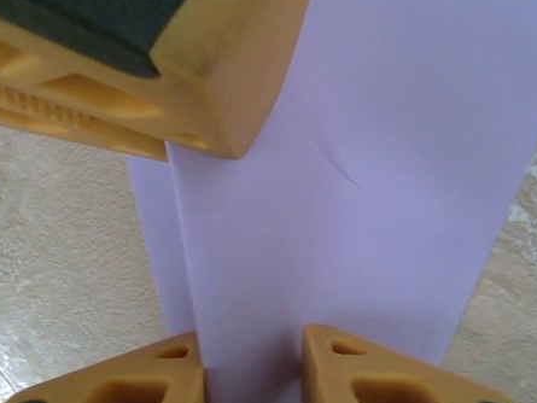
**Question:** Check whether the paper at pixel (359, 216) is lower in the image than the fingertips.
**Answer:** no

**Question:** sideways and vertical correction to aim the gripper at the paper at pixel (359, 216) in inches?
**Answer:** 0.9 inches right, then 0.7 inches up

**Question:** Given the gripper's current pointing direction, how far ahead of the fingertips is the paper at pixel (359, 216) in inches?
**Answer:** ~0.9 inches

